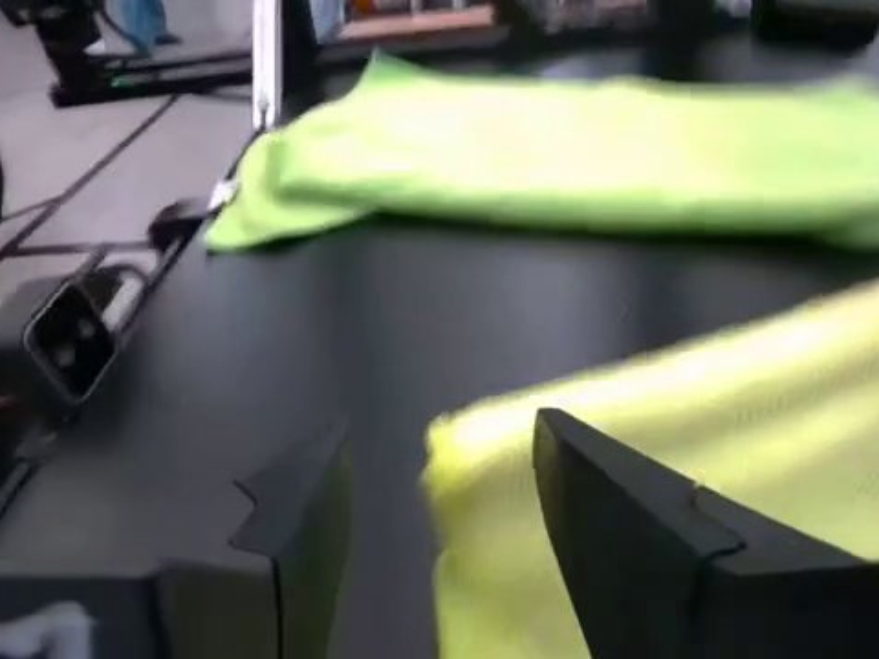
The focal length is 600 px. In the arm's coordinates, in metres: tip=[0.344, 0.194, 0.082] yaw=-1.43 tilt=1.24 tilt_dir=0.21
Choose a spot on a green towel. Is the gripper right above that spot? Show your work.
Green towel: pixel (625, 154)
Going straight down, the gripper lands at: (455, 500)
Error right in the picture ≈ 0.117 m
Error up in the picture ≈ 0.264 m
Picture right, in the arm's axes = (cos(yaw), sin(yaw)) = (cos(-1.43), sin(-1.43)) = (0.140, -0.990)
Picture up, in the arm's axes = (-sin(yaw), cos(yaw)) = (0.990, 0.140)
Move = error right × picture right + error up × picture up = 0.117 × (0.140, -0.990) + 0.264 × (0.990, 0.140) = (0.278, -0.079) m
Goal = tip + move = (0.344, 0.194) + (0.278, -0.079) = (0.622, 0.115) m
Distance to move = √(0.278² + (-0.079)²) = 0.289 m
Lined up (within 0.02 m)? 0.289 ≥ 0.02, so no
